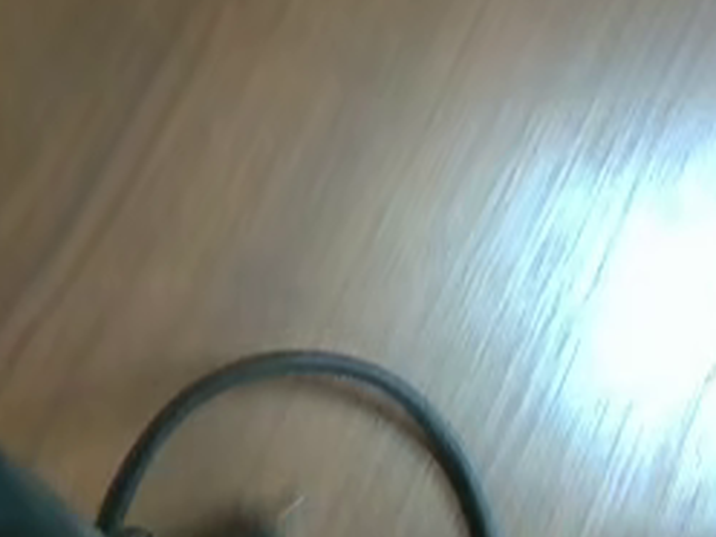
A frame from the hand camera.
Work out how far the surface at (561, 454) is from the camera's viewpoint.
The camera is 30.6 centimetres from the surface at (561, 454).
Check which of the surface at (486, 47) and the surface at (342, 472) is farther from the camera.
The surface at (486, 47), it's more distant.
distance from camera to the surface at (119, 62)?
28.1 centimetres, roughly.
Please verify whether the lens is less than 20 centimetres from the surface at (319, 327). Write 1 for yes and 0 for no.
0
